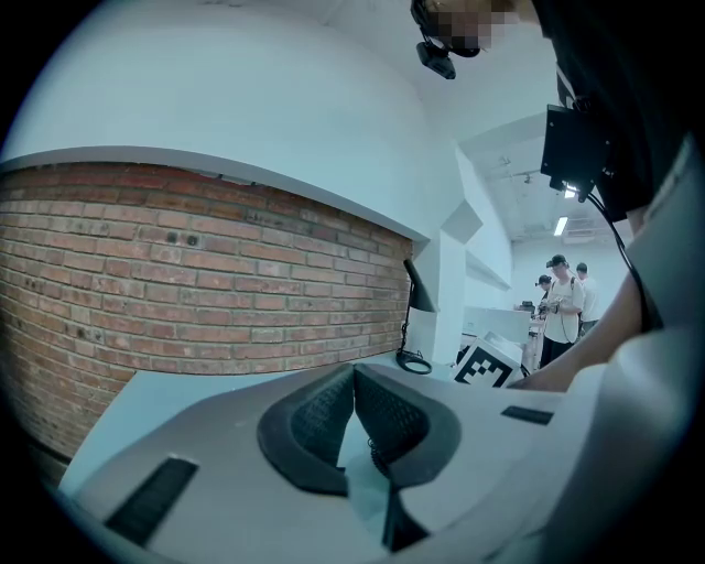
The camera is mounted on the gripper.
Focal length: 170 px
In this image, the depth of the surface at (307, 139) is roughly 0.466m.
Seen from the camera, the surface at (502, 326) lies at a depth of 0.998m.
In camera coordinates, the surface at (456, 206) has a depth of 0.761m.
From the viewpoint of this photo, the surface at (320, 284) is 0.644m away.
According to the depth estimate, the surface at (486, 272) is 1.866m from the camera.
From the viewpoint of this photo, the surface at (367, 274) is 0.784m away.
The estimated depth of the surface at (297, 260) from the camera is 0.593m.
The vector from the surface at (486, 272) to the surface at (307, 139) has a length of 2.423m.
